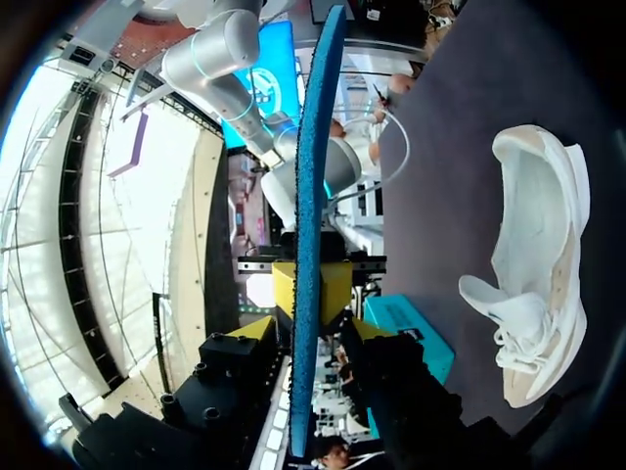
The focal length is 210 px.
<question>Okay, point (x=365, y=117) versus point (x=480, y=266): which one's closer to the camera?</question>
<answer>It's point (x=480, y=266).</answer>
<question>Estimate the distance from the camera to point (x=377, y=236). Measure in cm.</question>
<answer>Depth: 274 cm.</answer>
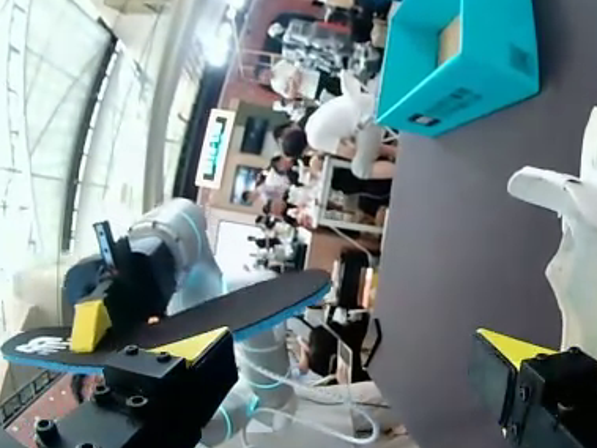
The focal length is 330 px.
<question>Okay, point (x=574, y=52) versus point (x=241, y=41): which one's closer to the camera?</question>
<answer>It's point (x=574, y=52).</answer>
<question>Estimate the distance from the camera to point (x=331, y=204). Measure in cm.</question>
<answer>Depth: 286 cm.</answer>
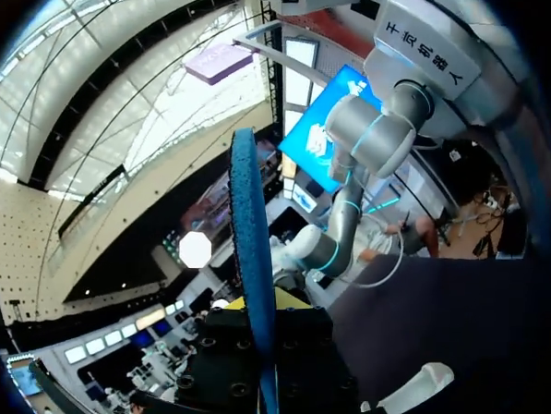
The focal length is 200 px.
<question>Okay, point (x=302, y=214) versus the insole at (x=252, y=255): which one's closer to the camera?</question>
<answer>It's the insole at (x=252, y=255).</answer>
<question>Estimate the distance from the camera to point (x=353, y=98). Measure in cm.</question>
<answer>Depth: 33 cm.</answer>
